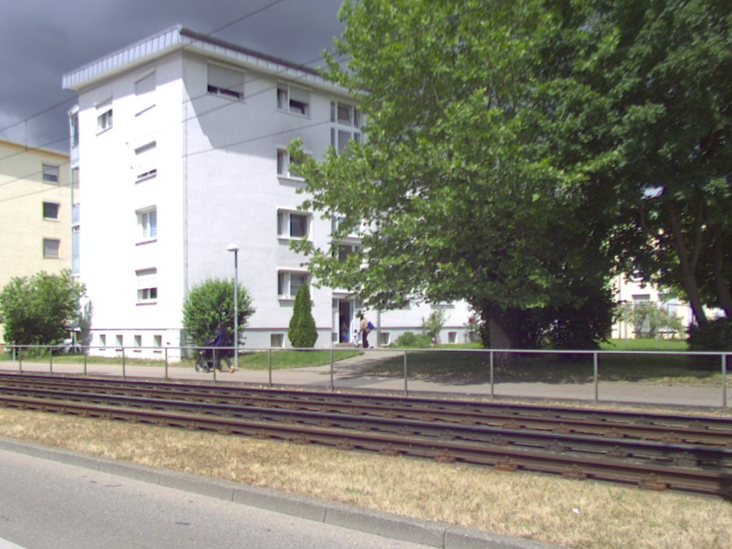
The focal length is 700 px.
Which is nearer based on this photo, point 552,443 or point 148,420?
point 552,443

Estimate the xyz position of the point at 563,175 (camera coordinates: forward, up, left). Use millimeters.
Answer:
(15563, 2024, -4187)

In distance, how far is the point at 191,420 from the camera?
1084cm

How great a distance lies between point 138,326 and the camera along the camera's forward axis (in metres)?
29.4

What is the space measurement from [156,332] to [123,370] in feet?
7.31

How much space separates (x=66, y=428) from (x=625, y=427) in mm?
8168

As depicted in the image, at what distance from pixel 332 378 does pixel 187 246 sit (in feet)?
38.2

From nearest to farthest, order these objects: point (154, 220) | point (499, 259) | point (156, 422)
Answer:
point (156, 422) < point (499, 259) < point (154, 220)

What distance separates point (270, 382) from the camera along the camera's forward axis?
1826cm

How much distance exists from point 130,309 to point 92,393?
43.6ft

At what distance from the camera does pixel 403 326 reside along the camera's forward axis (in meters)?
37.4

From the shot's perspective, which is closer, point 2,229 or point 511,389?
point 511,389

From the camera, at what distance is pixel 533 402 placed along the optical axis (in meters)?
13.7

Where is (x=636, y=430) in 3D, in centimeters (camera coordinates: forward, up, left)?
(1001, -212, -374)

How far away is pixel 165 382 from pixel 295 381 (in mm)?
3956

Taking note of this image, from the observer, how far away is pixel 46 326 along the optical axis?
107 feet

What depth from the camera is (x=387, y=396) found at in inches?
606

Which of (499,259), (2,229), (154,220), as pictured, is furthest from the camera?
(2,229)

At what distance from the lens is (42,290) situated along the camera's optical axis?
33.2 m

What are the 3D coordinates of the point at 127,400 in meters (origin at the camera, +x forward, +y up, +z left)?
(14.18, -2.57, 4.99)

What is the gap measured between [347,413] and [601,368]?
337 inches

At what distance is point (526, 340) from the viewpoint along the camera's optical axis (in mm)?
21463

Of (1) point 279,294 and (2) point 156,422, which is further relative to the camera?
(1) point 279,294
